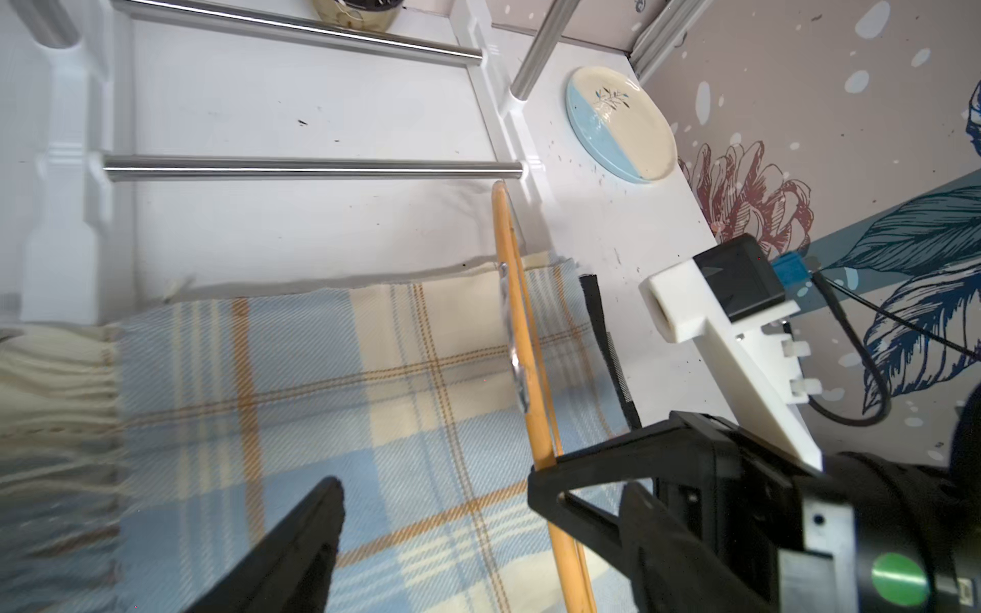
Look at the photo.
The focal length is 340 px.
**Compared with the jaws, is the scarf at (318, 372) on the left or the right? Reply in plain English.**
To center on the scarf at (318, 372), the arm must translate left.

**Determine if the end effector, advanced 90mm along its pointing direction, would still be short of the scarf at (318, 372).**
Yes

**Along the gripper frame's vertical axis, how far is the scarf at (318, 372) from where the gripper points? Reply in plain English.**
The TCP, moving up or down in the gripper frame to center on the scarf at (318, 372), needs to go 65mm down.

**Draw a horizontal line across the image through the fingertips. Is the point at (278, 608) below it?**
Yes.

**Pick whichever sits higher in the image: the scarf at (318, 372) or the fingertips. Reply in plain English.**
In the image, the scarf at (318, 372) appears higher than the fingertips.

